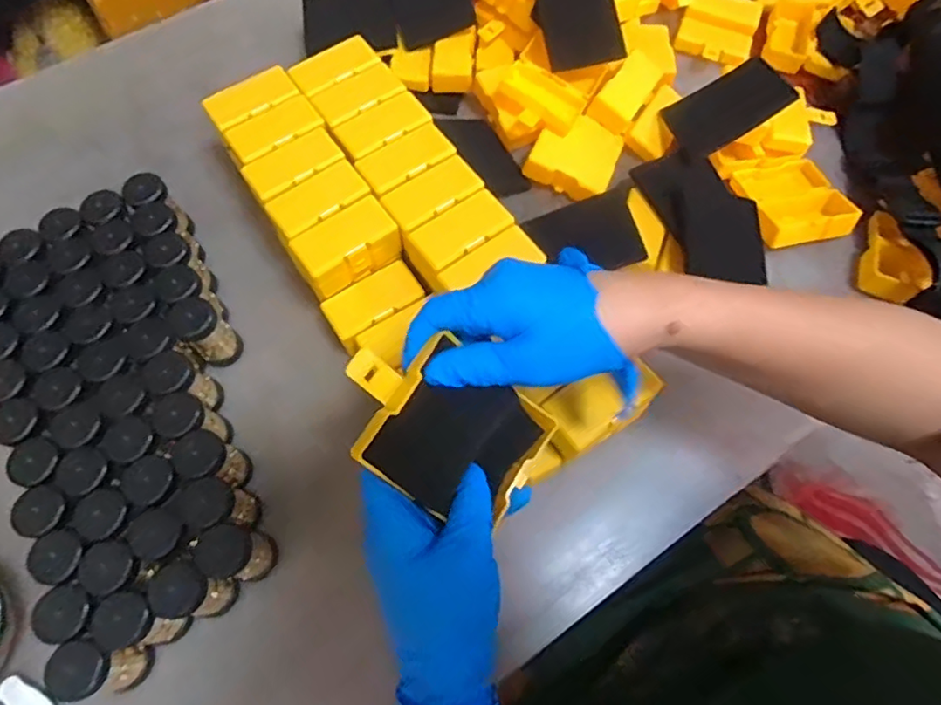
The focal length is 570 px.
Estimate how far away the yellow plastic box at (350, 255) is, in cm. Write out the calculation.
Edge pixels: (301, 274), (393, 220)
Real size ≈ 8.9 cm
Size in the image = sqrt((393 - 301)^2 + (274 - 220)^2) = 107 px
Depth = focal length * real size / size in the image = 570 * 8.9 / 107 = 47.4 cm
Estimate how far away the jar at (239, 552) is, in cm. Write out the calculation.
Edge pixels: (191, 549), (278, 558)
Real size ≈ 6.3 cm
Size in the image = sqrt((278 - 191)^2 + (558 - 549)^2) = 87 px
Depth = focal length * real size / size in the image = 570 * 6.3 / 87 = 41.3 cm
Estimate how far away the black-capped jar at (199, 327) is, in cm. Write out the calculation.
Edge pixels: (178, 301), (231, 364)
Real size ≈ 6.8 cm
Size in the image = sqrt((231 - 178)^2 + (364 - 301)^2) = 82 px
Depth = focal length * real size / size in the image = 570 * 6.8 / 82 = 47.3 cm
